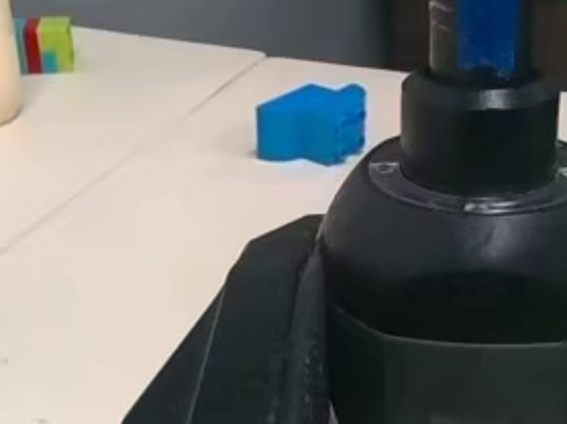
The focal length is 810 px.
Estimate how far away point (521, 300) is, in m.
0.072
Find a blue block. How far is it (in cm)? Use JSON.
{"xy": [311, 123], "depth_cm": 45.4}
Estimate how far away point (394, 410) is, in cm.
7.9
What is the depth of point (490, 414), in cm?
7.5
